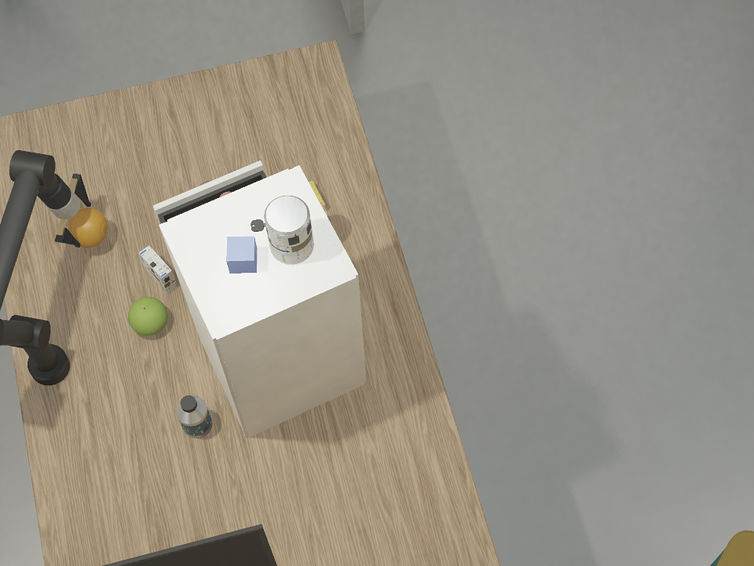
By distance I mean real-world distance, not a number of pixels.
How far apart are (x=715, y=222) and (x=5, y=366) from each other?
1914mm

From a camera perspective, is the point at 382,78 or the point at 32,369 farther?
the point at 382,78

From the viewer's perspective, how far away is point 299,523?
243.0 centimetres

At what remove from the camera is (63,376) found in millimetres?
2558

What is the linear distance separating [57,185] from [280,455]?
67.2 centimetres

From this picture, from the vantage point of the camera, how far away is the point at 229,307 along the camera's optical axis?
2104mm

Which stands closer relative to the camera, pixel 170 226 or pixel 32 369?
pixel 170 226

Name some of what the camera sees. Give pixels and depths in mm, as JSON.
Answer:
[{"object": "key", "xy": [257, 225], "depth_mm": 2167}, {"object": "bottle", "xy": [194, 417], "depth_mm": 2429}]

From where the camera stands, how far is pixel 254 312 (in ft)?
6.89

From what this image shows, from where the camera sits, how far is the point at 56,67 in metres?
3.72

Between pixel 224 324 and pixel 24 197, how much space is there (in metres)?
0.51

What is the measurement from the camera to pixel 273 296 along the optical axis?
2111 mm

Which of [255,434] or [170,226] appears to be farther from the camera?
[255,434]

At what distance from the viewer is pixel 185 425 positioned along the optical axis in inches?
96.39

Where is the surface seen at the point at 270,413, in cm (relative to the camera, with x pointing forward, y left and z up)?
(245.5, 20.4, -25.0)

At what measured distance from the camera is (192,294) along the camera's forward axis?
2.12m

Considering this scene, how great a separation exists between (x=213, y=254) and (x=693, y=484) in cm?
153.9

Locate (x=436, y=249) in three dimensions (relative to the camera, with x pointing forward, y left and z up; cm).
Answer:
(343.5, -15.9, 8.9)
